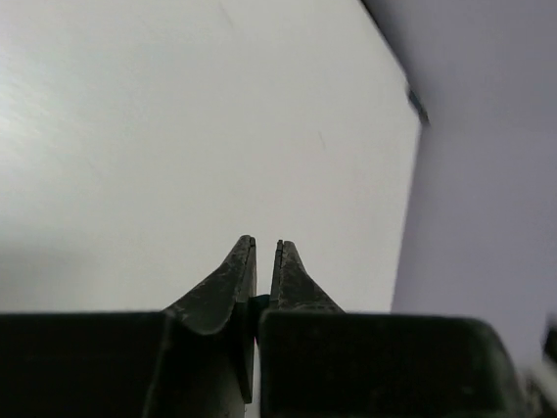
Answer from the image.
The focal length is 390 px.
In the actual world, pixel 155,13 is how far from pixel 208,175? Tell me briefly.
134 mm or so.
In the actual world, pixel 199,213 is how far from pixel 221,51? Tell me briefly.
146 mm or so.
In the actual world, pixel 439,169 is how far from pixel 130,296? Tell me briefly.
762 mm or so.
What's the distance to pixel 439,169 from the camera position? Tell me briefly.
Roughly 867 mm from the viewpoint.
What depth does the camera see pixel 130,296 at? Tell me briefly.
Somewhere near 296 mm.
